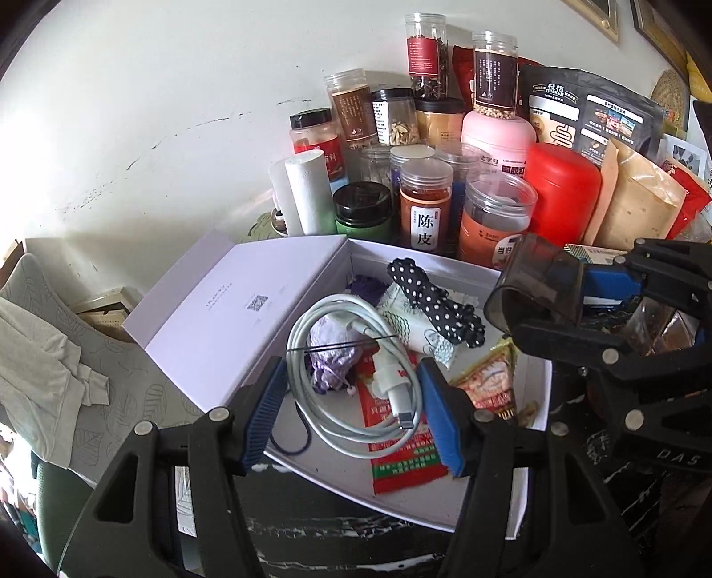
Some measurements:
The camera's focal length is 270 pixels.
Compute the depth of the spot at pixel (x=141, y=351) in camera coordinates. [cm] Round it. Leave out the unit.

59

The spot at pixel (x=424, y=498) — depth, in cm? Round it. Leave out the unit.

16

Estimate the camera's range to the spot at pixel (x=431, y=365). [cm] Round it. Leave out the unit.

11

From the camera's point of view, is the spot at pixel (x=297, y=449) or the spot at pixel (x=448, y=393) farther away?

spot at pixel (x=297, y=449)

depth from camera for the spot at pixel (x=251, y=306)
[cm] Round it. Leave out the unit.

26

